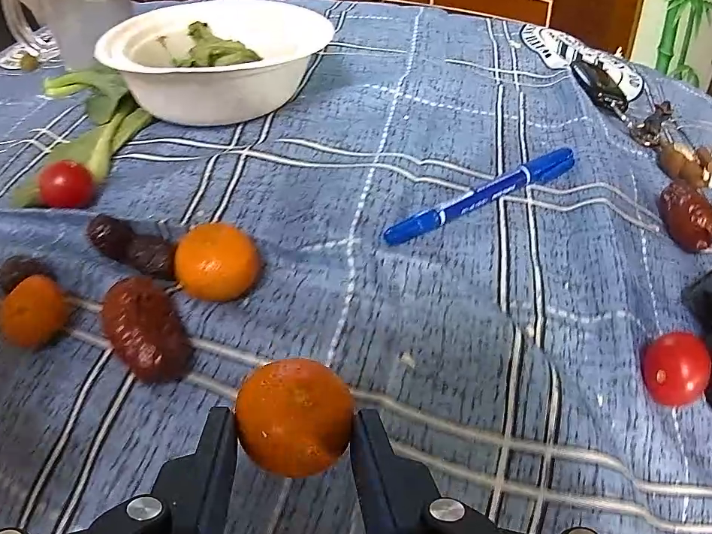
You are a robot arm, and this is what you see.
(1) Pushed sideways the short way to the frame's border, which border does the small tomato at [676, 369] hit, left or right?
Solution: Right
(2) Sorting items by how far they are from the camera, farthest first, does the blue pen at [481, 196] come after the small tomato at [676, 369]?
Solution: No
(3) After a quarter turn clockwise, is the orange tangerine at [294, 417] below or above the red date at [146, 329]?
Solution: Below
(4) If the red date at [146, 329] and the orange tangerine at [294, 417] were towed in a line straight toward the camera, would the red date at [146, 329] be in front?
Solution: No
(5) If you cut the photo vertically between the blue pen at [481, 196] and the red date at [146, 329], would the red date at [146, 329] be on the right-hand piece?
Solution: No
(6) To get the orange tangerine at [294, 417] sharp after focusing on the blue pen at [481, 196], would the focus have to move farther out?
Solution: No
